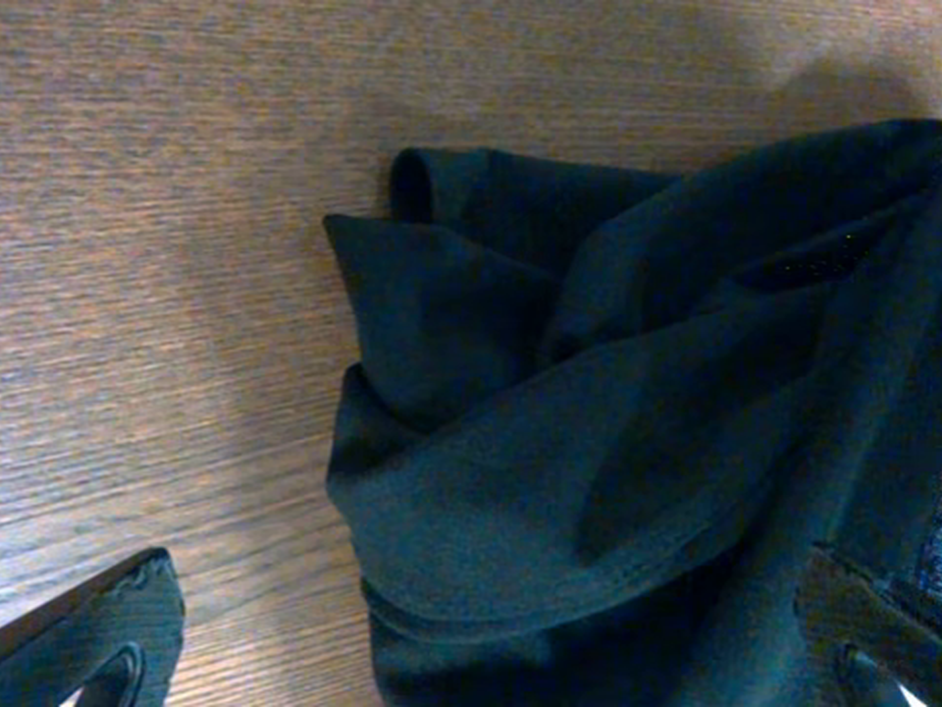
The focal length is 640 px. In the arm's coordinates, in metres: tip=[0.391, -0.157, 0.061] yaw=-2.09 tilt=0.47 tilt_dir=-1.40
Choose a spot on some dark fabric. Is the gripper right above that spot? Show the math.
Dark fabric: at (652, 336)
Going straight down, the gripper lands at: (421, 489)
Gap right in the image: about 0.056 m
Gap up in the image: about 0.029 m
Image right, in the arm's axes = (cos(yaw), sin(yaw)) = (cos(-2.09), sin(-2.09)) = (-0.496, -0.868)
Image up, in the arm's axes = (-sin(yaw), cos(yaw)) = (0.868, -0.496)
Move = gap right * image right + gap up * image up = 0.056 * (-0.496, -0.868) + 0.029 * (0.868, -0.496) = (-0.003, -0.063) m
Target = tip + move = (0.391, -0.157) + (-0.003, -0.063) = (0.388, -0.220) m
Length of the move = sqrt((-0.003)^2 + (-0.063)^2) = 0.063 m
Lined up (within 0.02 m)? 0.063 >= 0.02, so no
